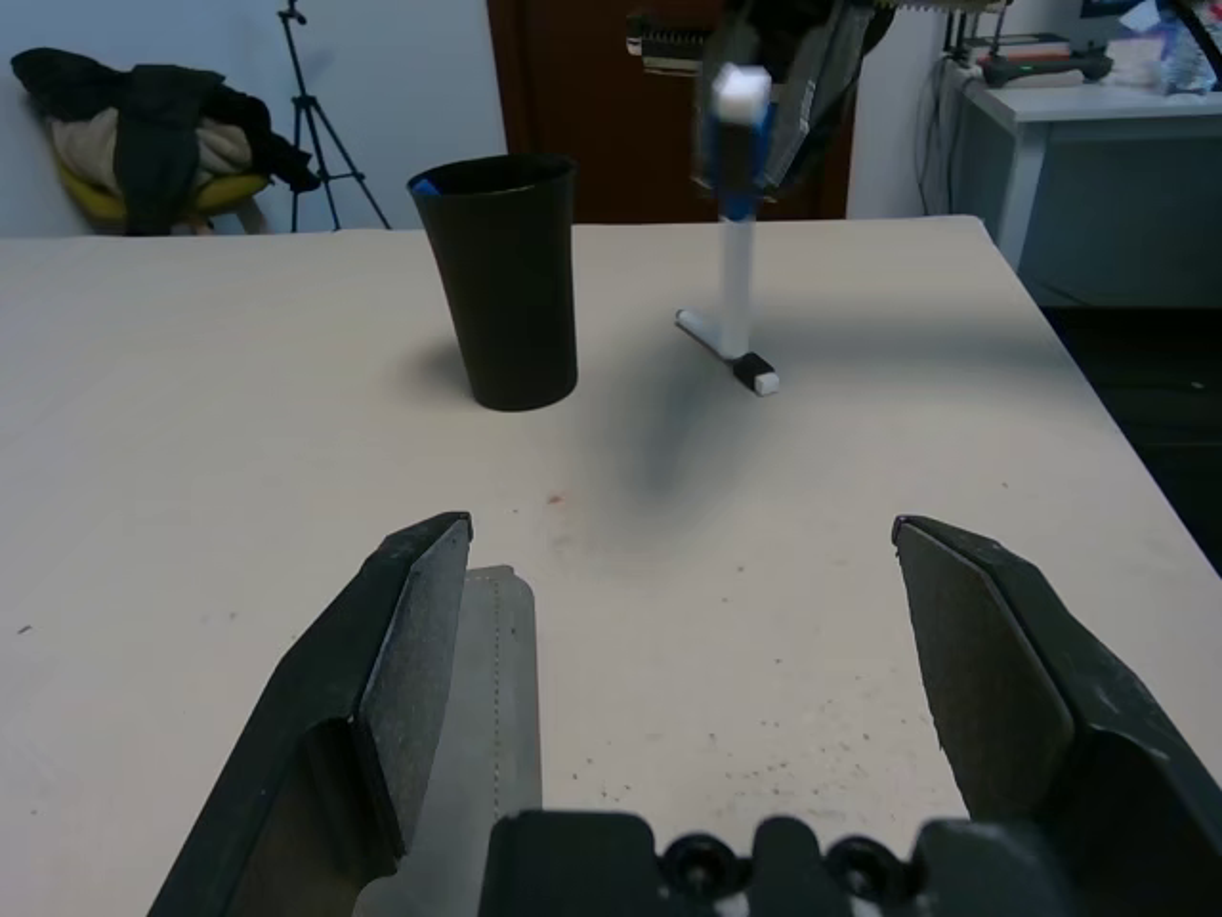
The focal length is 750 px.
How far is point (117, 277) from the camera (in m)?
0.668
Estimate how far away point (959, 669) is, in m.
0.099
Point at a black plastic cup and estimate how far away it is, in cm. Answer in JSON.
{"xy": [499, 214], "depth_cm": 32.9}
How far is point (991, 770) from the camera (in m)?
0.089
